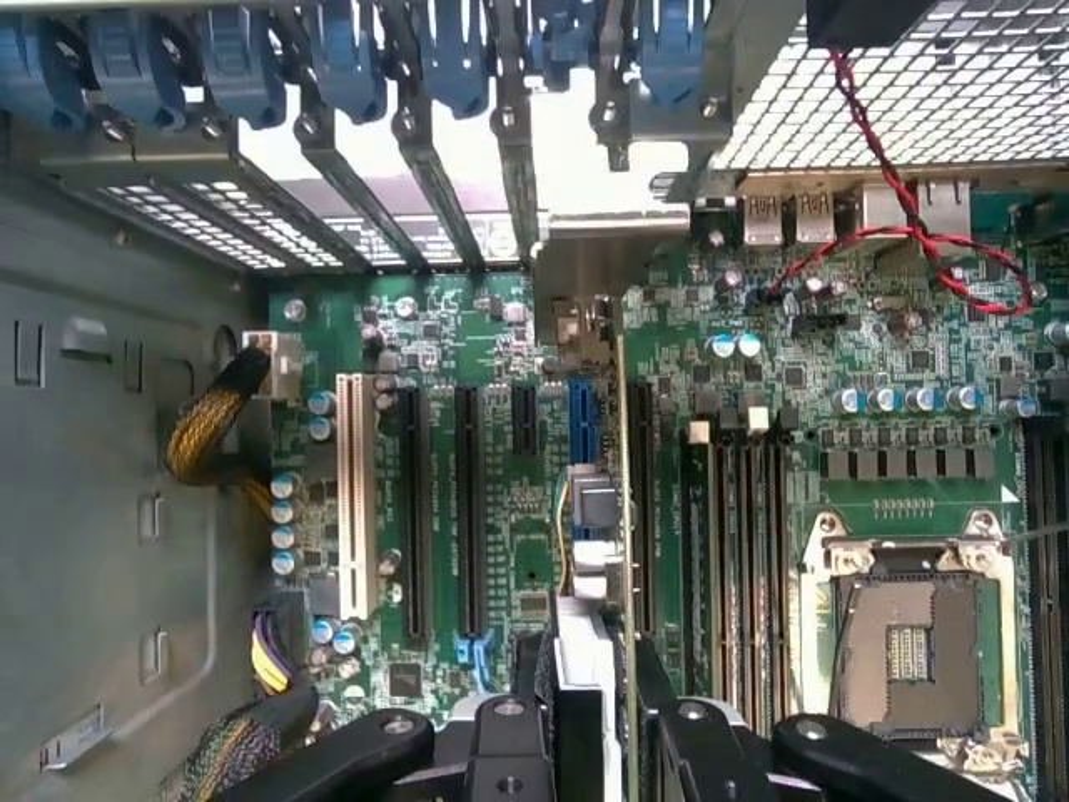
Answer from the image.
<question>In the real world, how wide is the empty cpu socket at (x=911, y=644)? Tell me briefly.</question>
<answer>0.048 m or so.</answer>
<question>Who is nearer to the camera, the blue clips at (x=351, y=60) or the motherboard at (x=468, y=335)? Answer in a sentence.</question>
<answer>That's the blue clips.</answer>
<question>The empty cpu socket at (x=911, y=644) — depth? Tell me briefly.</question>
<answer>About 0.235 m from the camera.</answer>
